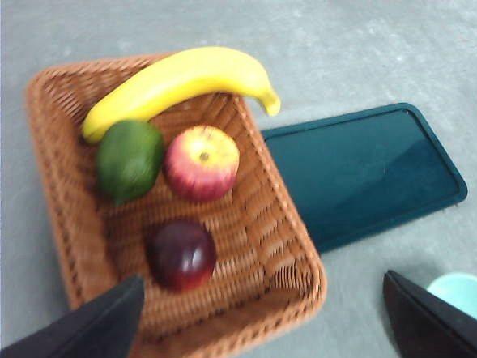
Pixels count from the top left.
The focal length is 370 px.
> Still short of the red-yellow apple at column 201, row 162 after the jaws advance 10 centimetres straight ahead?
yep
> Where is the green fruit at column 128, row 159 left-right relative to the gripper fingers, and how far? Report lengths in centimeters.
left: 12.2 centimetres
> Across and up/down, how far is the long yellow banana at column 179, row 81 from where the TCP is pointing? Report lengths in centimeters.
left: 8.4 centimetres, up: 4.9 centimetres
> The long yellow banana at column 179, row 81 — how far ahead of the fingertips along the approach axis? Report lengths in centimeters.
around 26.9 centimetres
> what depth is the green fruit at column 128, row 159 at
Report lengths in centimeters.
around 32.5 centimetres
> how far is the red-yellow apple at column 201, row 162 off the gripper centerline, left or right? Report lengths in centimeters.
left: 5.8 centimetres
